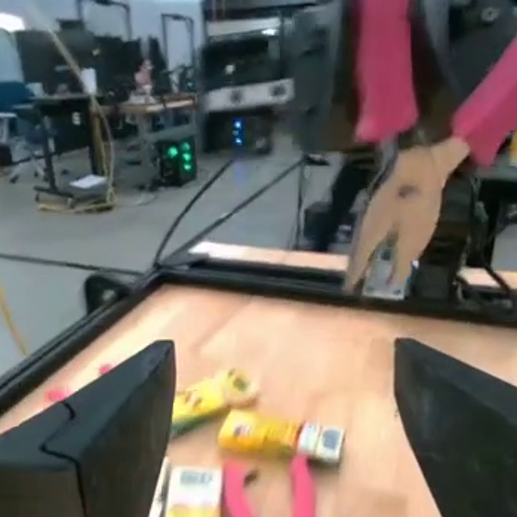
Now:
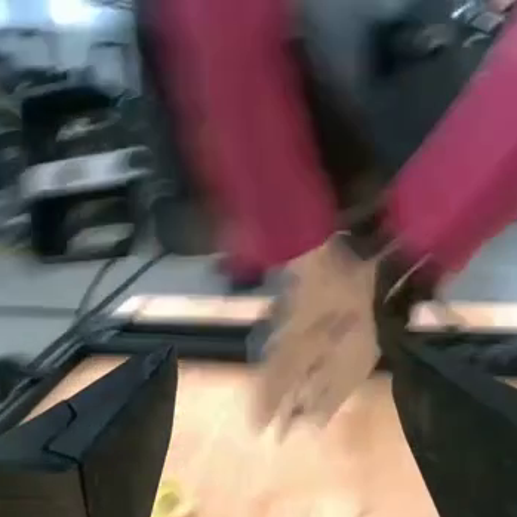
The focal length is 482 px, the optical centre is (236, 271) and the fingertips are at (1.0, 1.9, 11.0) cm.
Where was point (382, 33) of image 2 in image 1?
[454, 13]
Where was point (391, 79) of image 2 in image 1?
[457, 43]
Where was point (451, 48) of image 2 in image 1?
[501, 19]
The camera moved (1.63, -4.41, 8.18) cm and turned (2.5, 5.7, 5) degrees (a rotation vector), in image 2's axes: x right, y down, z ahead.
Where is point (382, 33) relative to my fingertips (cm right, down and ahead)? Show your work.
Same point in image 1: (454, 13)
Lens distortion: too large to triangulate
Depth ~ 10.4 cm
Right of the camera = (x - centre x) * depth / focal length = (382 - 236) * 10.4 / 482 = 3.2 cm
Down from the camera = (y - centre y) * depth / focal length = (33 - 271) * 10.4 / 482 = -5.1 cm
Offset = (right, down, depth) - fingertips = (3.2, -5.1, 10.4) - (1.0, 1.9, 11.0) = (2.2, -7.0, -0.6) cm
Between the fingers? no
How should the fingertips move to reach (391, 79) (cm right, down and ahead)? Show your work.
Same point in image 1: (457, 43)
Lens distortion: too large to triangulate
Depth ~ 10.7 cm
Right of the camera = (x - centre x) * depth / focal length = (391 - 236) * 10.7 / 482 = 3.4 cm
Down from the camera = (y - centre y) * depth / focal length = (79 - 271) * 10.7 / 482 = -4.3 cm
Offset = (right, down, depth) - fingertips = (3.4, -4.3, 10.7) - (1.0, 1.9, 11.0) = (2.4, -6.2, -0.3) cm
Between the fingers? no
